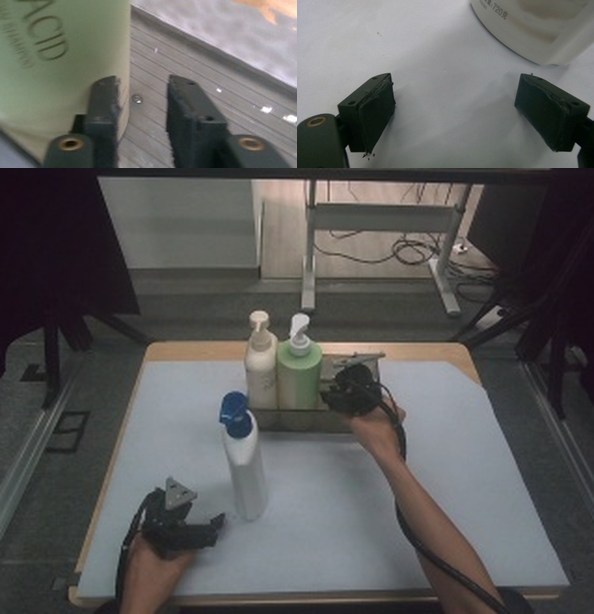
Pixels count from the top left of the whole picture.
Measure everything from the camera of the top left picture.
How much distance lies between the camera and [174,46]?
0.732 ft

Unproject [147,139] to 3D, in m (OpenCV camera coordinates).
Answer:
(-0.001, 0.036, 0.184)

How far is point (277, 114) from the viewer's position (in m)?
0.199

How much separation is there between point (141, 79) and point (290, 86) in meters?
0.106

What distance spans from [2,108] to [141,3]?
16.9cm

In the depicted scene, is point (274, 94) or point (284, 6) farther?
point (274, 94)

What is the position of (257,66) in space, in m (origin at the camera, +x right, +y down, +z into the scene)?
(0.080, -0.013, 0.215)

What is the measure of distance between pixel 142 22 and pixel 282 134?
0.132 meters

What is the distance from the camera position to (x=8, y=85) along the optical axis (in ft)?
0.263

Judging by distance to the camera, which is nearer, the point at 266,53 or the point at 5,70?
the point at 5,70

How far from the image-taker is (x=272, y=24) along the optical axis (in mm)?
184

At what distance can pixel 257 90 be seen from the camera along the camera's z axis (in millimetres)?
207

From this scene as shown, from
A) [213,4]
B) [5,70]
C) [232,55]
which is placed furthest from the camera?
[232,55]

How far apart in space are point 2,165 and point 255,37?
18.8 centimetres

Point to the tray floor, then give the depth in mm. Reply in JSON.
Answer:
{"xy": [246, 88], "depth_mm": 207}

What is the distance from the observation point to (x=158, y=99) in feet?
0.655

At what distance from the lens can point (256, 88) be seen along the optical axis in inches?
8.21

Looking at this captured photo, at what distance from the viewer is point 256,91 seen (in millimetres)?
207
